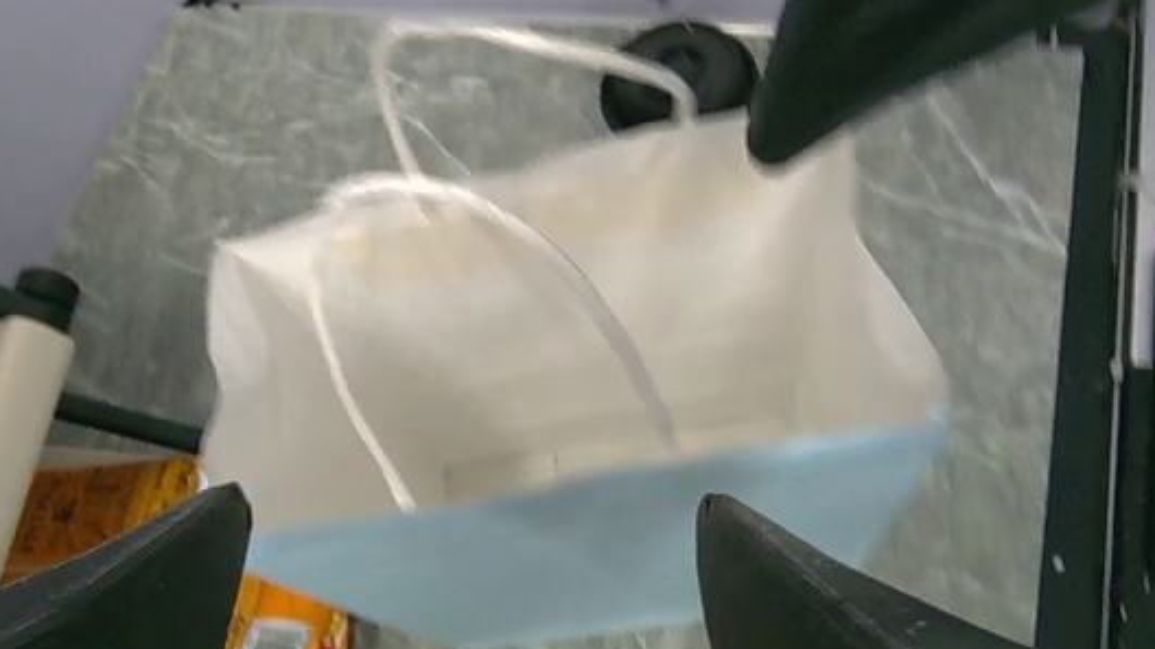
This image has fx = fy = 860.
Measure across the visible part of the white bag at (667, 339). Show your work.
Real size ≈ 21.8 cm
Edge pixels: (210, 332), (928, 344)
Size in pixels = √((928 − 210)² + (344 − 332)²) = 718 px
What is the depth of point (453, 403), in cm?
44.9
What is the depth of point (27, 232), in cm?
66.2
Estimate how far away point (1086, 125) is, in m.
0.525
